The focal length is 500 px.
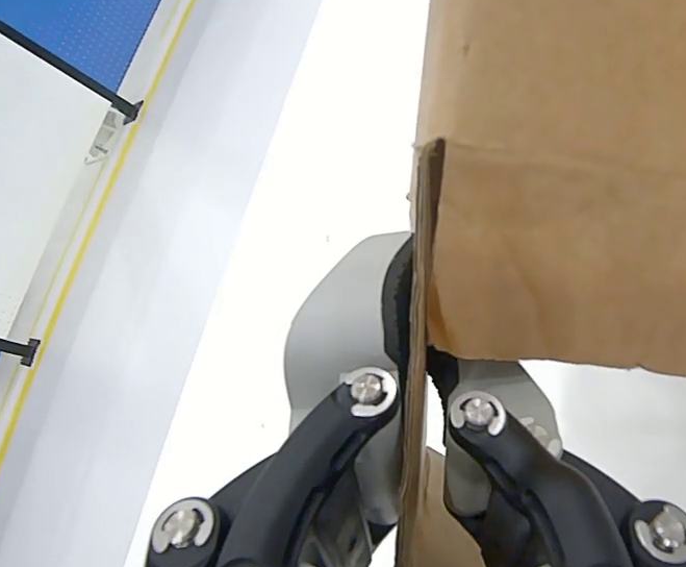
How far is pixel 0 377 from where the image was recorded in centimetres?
240.7

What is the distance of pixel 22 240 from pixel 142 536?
239.8cm

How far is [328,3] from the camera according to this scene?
0.643 m

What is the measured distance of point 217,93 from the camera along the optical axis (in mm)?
2288

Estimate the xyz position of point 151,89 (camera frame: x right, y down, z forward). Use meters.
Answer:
(-1.020, -1.039, 2.800)

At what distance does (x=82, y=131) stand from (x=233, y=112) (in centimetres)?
98.4

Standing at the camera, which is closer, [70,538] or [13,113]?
[70,538]

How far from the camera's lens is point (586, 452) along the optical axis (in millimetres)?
266

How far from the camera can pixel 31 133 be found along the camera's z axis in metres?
2.493

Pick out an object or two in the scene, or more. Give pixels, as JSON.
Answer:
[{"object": "carton", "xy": [646, 84]}]

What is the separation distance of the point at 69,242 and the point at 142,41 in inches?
45.96

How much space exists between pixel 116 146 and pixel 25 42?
591 millimetres

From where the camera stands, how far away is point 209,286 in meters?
1.777

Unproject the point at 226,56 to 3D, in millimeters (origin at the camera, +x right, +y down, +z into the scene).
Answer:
(-537, -1047, 2378)

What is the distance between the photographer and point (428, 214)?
91 mm

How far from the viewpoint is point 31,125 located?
2494mm

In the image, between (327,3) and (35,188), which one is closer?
(327,3)

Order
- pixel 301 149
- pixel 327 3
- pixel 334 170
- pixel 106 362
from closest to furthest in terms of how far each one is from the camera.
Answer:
pixel 334 170 → pixel 301 149 → pixel 327 3 → pixel 106 362
